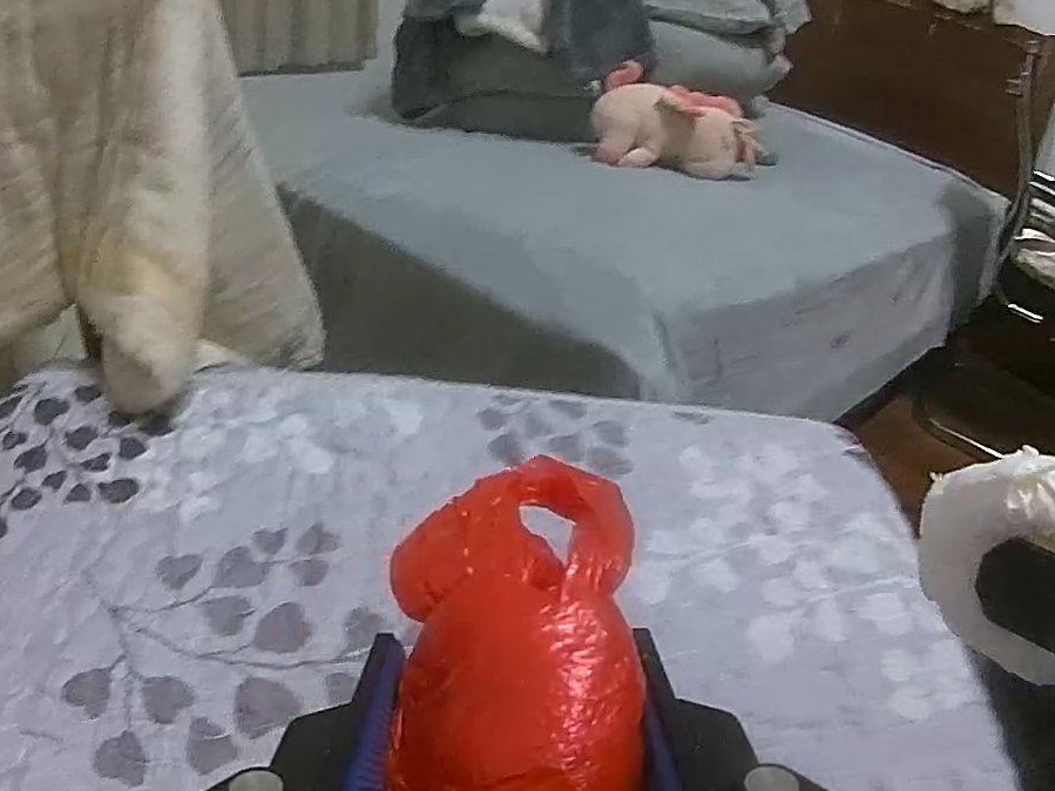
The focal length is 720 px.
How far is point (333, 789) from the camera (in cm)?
8.1
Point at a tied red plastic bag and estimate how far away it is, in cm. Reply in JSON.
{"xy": [513, 770], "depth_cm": 8.6}
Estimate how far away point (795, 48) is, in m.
2.116
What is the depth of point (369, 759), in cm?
9.0
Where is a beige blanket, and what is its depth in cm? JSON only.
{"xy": [12, 128], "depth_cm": 31.9}
